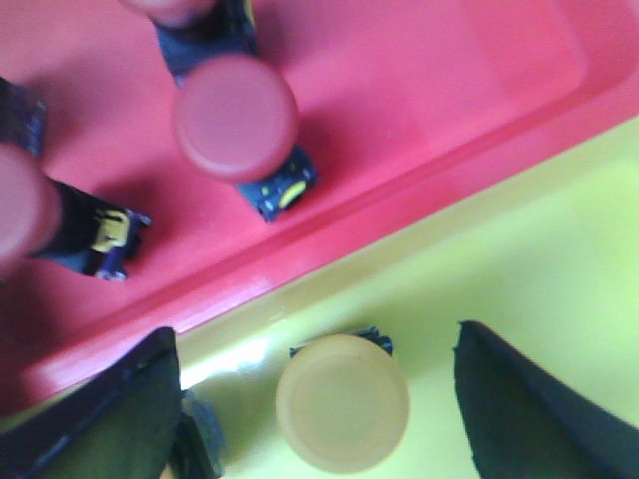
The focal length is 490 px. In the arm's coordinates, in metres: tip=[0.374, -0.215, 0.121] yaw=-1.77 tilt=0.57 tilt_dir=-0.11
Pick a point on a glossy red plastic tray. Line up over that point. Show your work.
Glossy red plastic tray: at (431, 100)
Spot straight below the gripper: (334, 357)
Error right in the image ≈ 0.046 m
Error up in the image ≈ 0.111 m
Image right, in the arm's axes = (cos(yaw), sin(yaw)) = (cos(-1.77), sin(-1.77)) = (-0.198, -0.980)
Image up, in the arm's axes = (-sin(yaw), cos(yaw)) = (0.980, -0.198)
Move = error right * image right + error up * image up = 0.046 * (-0.198, -0.980) + 0.111 * (0.980, -0.198) = (0.100, -0.067) m
Target = tip + move = (0.374, -0.215) + (0.100, -0.067) = (0.474, -0.282) m
Length of the move = sqrt(0.100^2 + (-0.067)^2) = 0.120 m
Already lined up (within 0.02 m)? 0.120 >= 0.02, so no
